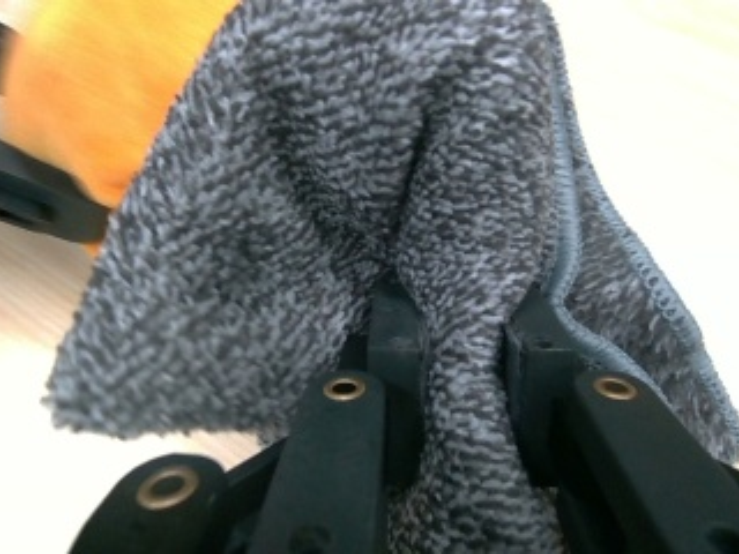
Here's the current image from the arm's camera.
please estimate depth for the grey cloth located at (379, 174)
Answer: The distance between the lens and the grey cloth located at (379, 174) is 3.5 inches.
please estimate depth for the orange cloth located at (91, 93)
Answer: The distance between the lens and the orange cloth located at (91, 93) is 5.3 inches.
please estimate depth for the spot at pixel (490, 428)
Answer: The distance between the lens and the spot at pixel (490, 428) is 2.9 inches.
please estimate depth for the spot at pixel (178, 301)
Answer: The distance between the lens and the spot at pixel (178, 301) is 3.7 inches.
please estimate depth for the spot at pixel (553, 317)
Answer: The distance between the lens and the spot at pixel (553, 317) is 3.2 inches.
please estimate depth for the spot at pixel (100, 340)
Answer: The distance between the lens and the spot at pixel (100, 340) is 3.7 inches.
